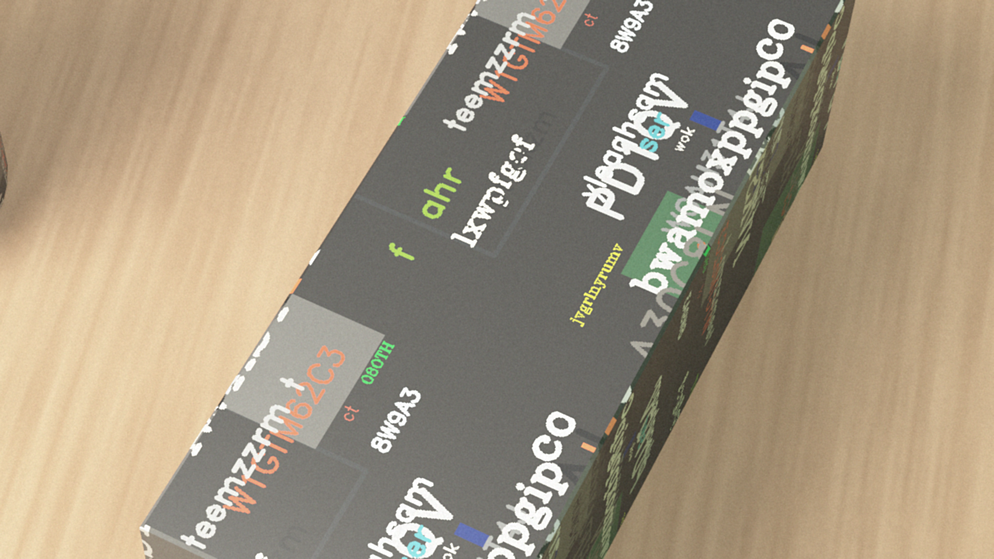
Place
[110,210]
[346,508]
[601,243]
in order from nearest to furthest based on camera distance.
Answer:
[346,508] < [601,243] < [110,210]

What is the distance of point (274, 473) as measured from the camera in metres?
0.531

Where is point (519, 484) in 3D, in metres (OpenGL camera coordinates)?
(0.004, -0.041, -0.531)

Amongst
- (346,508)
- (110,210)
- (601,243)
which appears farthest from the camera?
(110,210)

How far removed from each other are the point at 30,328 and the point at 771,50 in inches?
7.38

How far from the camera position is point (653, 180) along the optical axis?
22.49 inches

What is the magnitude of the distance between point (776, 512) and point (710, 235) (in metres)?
0.080

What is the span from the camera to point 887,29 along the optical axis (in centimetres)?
68.5

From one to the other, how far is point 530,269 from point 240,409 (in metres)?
0.068

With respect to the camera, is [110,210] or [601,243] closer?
[601,243]

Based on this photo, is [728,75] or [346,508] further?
[728,75]

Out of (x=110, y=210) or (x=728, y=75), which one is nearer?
(x=728, y=75)

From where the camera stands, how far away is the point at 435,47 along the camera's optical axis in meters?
0.679

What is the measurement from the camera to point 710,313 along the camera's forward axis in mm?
601

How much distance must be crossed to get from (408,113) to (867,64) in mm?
153

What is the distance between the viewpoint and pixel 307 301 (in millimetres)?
553

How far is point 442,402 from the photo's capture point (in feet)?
1.775

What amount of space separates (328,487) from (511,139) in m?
0.093

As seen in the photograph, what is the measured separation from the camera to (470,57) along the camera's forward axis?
58.8cm

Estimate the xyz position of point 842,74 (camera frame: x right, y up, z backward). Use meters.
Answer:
(0.088, 0.052, -0.677)

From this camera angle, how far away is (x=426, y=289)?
55.5cm

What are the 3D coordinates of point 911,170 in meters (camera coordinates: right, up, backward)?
(0.103, 0.027, -0.662)

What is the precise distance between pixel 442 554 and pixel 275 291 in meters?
0.134
